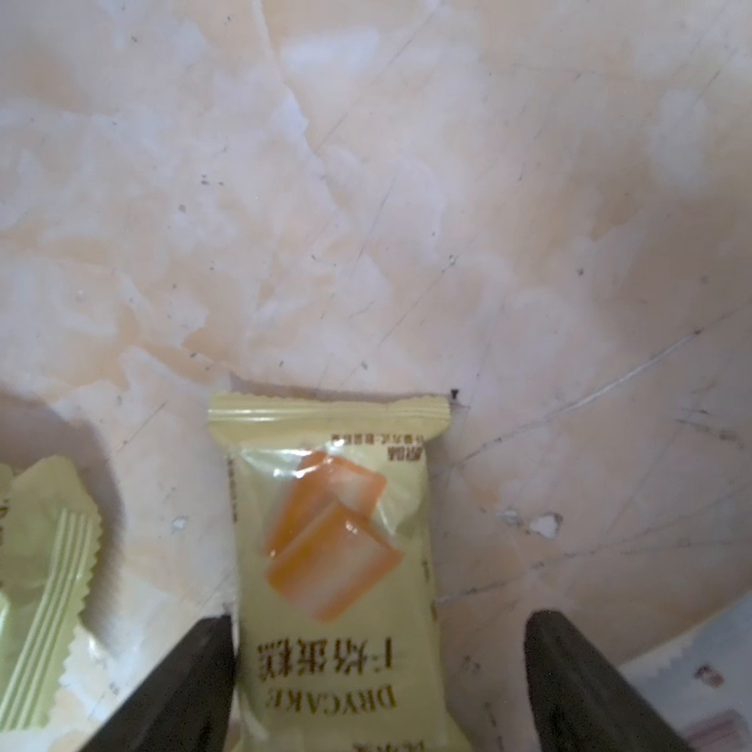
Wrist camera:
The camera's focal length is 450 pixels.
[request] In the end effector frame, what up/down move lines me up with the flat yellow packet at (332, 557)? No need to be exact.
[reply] Up by 22 mm
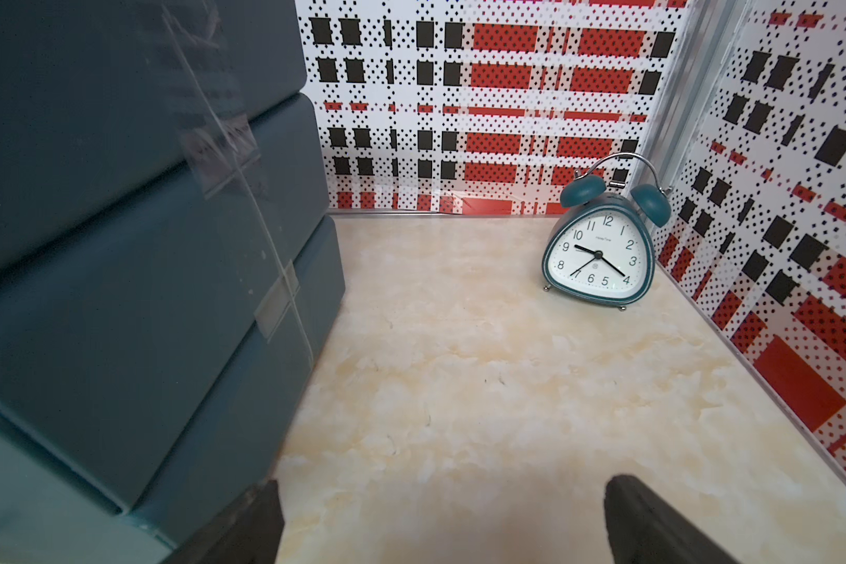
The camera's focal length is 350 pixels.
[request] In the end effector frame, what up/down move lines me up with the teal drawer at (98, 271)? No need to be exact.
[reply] Up by 54 mm
